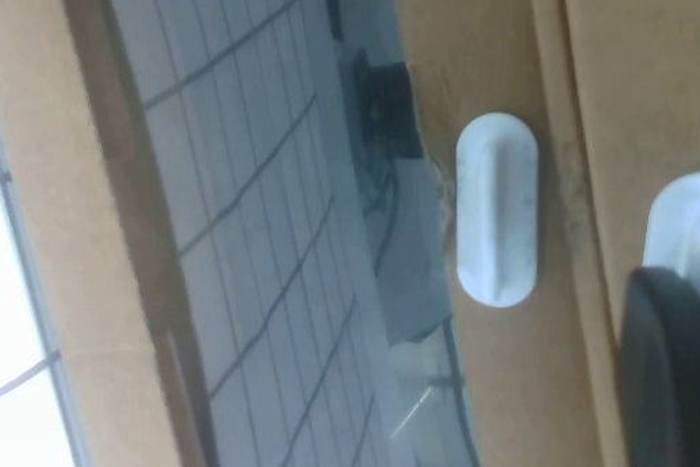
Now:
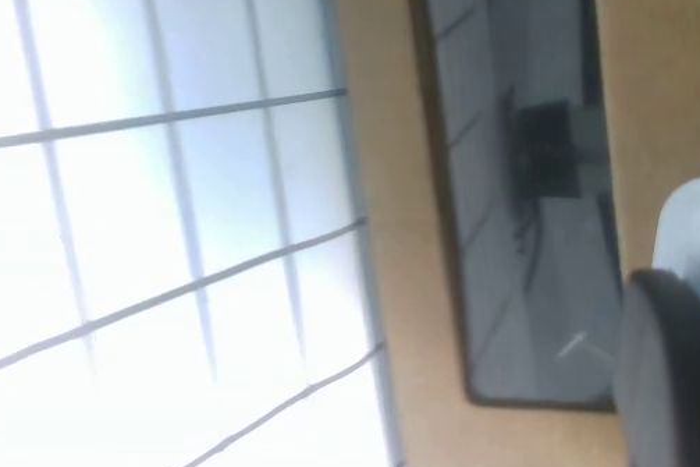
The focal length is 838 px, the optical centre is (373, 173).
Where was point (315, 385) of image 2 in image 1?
out of view
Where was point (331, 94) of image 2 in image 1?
out of view
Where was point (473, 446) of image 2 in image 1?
out of view
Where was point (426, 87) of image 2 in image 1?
[114, 168]
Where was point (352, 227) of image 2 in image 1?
[48, 360]
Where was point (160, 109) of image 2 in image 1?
out of view
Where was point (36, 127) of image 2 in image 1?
out of view
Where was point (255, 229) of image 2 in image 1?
out of view
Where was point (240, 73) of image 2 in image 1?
out of view
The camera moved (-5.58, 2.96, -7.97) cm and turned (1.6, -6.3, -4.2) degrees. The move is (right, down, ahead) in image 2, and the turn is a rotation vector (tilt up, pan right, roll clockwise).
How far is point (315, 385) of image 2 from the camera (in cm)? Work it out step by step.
In image 1: out of view, so can't triangulate
Estimated depth ≈ 28.5 cm
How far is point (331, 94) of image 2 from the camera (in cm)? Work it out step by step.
In image 1: out of view, so can't triangulate
Estimated depth ≈ 30.2 cm
